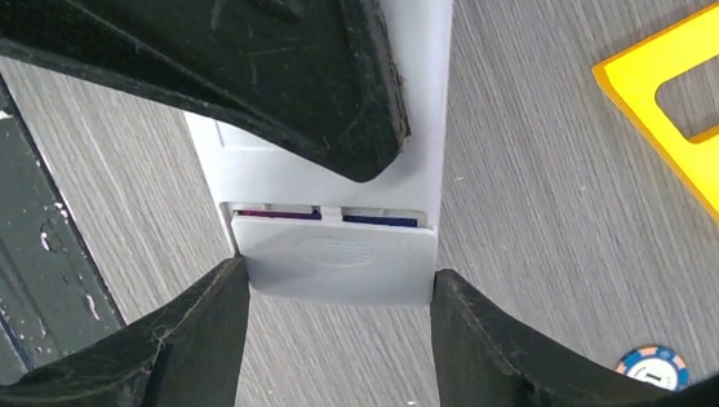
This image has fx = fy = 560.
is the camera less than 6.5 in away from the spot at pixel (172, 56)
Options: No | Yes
Yes
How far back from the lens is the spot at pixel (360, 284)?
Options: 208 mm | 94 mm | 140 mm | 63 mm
140 mm
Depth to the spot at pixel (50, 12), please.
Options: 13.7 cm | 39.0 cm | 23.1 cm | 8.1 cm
8.1 cm
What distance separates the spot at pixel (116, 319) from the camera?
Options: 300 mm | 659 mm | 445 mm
300 mm
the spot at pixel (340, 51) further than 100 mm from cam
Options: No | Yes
No
